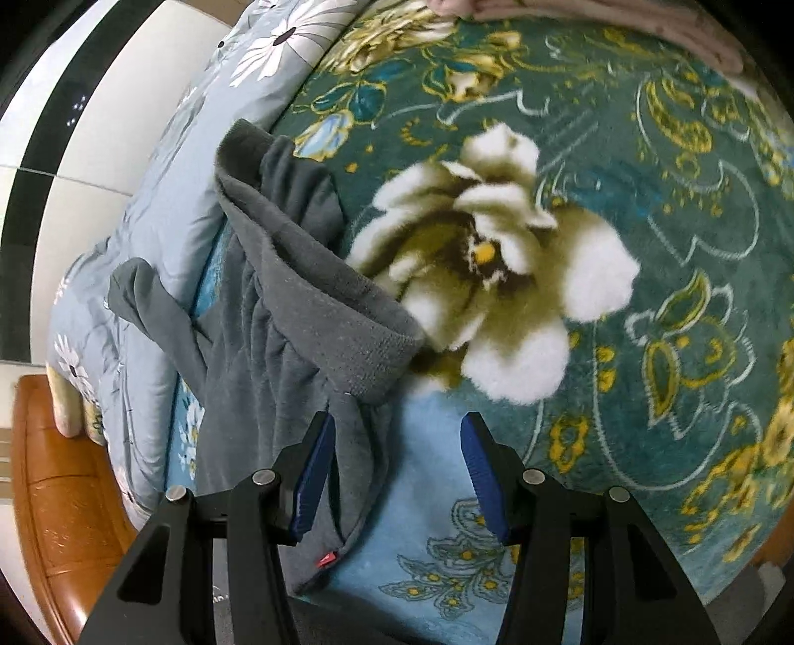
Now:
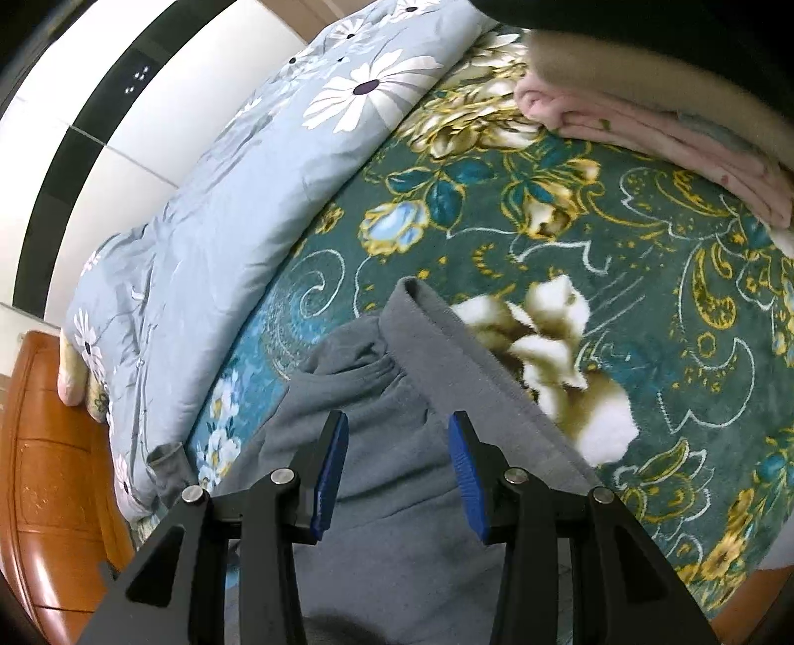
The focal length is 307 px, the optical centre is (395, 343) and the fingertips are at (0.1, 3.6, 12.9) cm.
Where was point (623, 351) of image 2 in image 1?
[589, 180]
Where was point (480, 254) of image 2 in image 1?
[407, 130]
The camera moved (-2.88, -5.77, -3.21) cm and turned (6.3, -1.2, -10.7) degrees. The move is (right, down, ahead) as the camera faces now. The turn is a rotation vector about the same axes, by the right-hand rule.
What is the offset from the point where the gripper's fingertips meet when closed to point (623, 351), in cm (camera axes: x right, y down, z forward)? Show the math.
In image 1: (589, 180)
Lens distortion: too large to triangulate
Estimated depth: about 15.9 cm
Right of the camera: about 14.8 cm
Down from the camera: about 0.5 cm
From the fingertips = (right, down, depth) - fingertips = (14.8, 0.5, 15.9) - (0.1, 3.6, 12.9) = (14.7, -3.1, 3.0) cm
If I closed now, would that point be between the fingertips? no
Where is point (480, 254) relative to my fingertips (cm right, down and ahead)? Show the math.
In image 1: (407, 130)
Lens distortion: too large to triangulate
Estimated depth: about 23.1 cm
Right of the camera: about 6.8 cm
Down from the camera: about -7.1 cm
From the fingertips = (right, down, depth) - fingertips = (6.8, -7.1, 23.1) - (0.1, 3.6, 12.9) = (6.7, -10.7, 10.2) cm
If I closed now, would that point be between the fingertips? no
